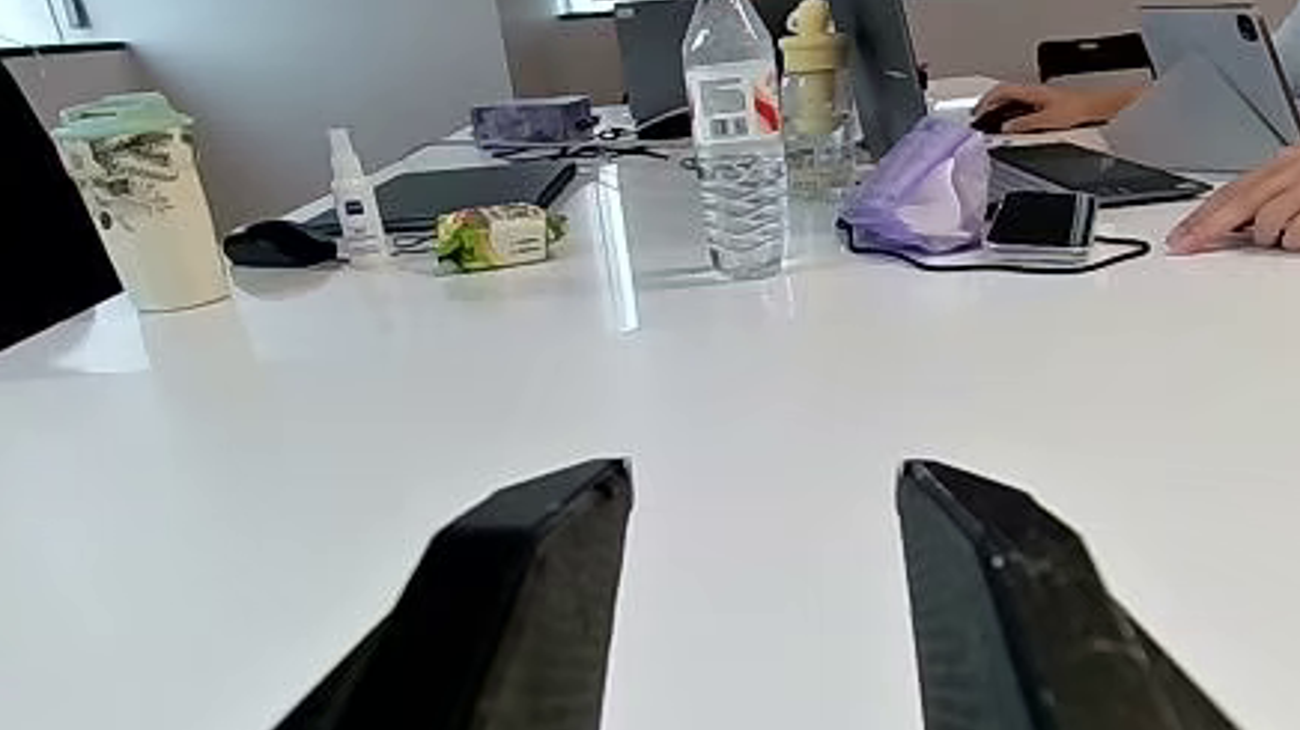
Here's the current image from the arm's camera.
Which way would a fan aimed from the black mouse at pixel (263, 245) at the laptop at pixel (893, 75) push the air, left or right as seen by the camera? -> right
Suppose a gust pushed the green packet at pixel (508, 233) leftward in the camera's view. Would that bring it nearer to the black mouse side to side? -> yes
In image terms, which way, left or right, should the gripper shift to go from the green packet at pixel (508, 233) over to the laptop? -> right
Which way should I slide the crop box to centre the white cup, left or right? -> left
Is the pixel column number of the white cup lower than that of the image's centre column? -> yes
